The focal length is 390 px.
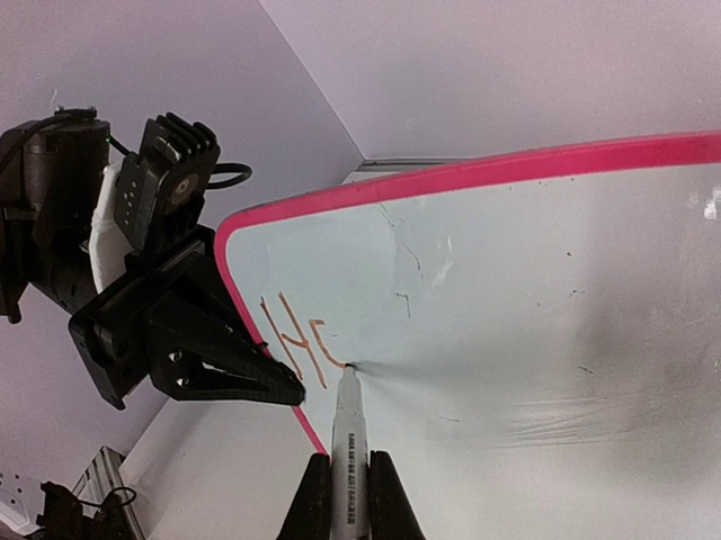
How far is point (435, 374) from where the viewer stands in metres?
0.121

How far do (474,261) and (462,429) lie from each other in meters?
0.070

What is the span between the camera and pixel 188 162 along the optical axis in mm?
125

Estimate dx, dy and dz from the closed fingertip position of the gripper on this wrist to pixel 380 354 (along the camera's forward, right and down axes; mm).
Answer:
(36, 7, -23)

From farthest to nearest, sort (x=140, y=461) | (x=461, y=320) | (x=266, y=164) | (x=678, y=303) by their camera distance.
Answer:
(x=266, y=164) > (x=140, y=461) > (x=461, y=320) > (x=678, y=303)

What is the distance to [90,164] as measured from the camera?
0.176 metres

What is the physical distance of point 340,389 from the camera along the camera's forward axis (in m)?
0.124

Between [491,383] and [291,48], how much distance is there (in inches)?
28.44

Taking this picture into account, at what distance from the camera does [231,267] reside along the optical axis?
148 mm

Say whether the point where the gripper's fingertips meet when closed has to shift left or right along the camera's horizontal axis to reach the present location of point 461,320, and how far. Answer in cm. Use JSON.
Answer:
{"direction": "right", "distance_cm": 2.8}

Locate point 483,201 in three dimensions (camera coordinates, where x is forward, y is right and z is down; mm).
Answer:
(82, 29, -16)

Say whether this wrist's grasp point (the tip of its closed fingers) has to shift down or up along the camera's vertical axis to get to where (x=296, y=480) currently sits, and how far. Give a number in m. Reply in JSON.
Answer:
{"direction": "down", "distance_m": 0.167}

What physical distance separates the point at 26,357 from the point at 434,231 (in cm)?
63.1

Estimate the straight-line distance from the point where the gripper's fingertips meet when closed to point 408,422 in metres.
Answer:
0.053

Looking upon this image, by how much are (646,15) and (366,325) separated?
44.5cm

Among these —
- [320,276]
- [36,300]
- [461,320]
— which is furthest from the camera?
[36,300]

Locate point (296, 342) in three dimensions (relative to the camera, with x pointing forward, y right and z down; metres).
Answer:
(0.150, -0.022, 0.028)

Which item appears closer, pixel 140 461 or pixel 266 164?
pixel 140 461

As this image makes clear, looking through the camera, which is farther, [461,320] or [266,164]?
[266,164]

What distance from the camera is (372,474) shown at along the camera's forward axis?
0.080 metres

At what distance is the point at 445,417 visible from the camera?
0.425 feet

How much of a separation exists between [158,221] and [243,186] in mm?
535

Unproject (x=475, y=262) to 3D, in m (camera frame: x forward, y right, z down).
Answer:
(0.092, 0.030, -0.002)

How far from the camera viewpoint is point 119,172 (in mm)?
126

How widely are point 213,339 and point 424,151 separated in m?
0.606

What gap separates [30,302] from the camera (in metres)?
0.432

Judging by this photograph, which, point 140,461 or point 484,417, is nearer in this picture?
point 484,417
